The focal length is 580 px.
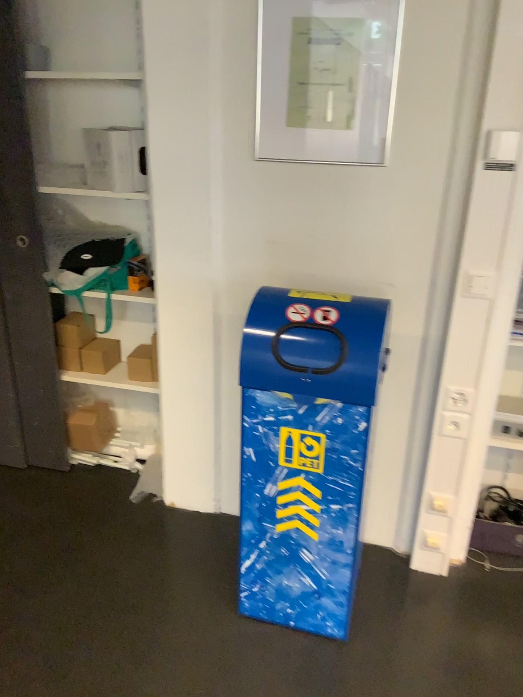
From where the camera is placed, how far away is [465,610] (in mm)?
1977

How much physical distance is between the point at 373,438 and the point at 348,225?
0.77 m

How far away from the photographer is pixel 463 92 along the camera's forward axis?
5.33 feet

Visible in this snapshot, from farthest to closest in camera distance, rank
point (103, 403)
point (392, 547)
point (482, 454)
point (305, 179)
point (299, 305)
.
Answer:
point (103, 403), point (392, 547), point (482, 454), point (305, 179), point (299, 305)

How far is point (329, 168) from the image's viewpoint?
5.93 feet

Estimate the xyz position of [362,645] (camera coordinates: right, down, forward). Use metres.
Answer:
(0.32, 0.96, 1.83)

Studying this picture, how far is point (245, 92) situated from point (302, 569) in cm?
148

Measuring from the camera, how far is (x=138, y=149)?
2207mm

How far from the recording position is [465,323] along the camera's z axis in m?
1.79

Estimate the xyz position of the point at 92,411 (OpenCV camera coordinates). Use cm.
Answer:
(-78, 33, 268)

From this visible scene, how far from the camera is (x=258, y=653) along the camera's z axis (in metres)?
1.79

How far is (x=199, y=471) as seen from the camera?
2.33 meters

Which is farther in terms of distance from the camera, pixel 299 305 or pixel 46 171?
pixel 46 171

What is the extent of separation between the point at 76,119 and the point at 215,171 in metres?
0.79

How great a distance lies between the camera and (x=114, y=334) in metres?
2.57

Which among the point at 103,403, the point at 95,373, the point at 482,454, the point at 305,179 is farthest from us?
the point at 103,403

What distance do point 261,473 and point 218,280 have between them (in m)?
0.70

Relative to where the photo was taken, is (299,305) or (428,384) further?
(428,384)

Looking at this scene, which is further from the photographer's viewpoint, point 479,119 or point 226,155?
point 226,155

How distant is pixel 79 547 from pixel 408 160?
5.89 ft

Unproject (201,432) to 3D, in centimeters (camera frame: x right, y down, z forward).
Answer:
(-23, 36, 226)

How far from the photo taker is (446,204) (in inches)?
68.8

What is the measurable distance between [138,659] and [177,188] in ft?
4.88
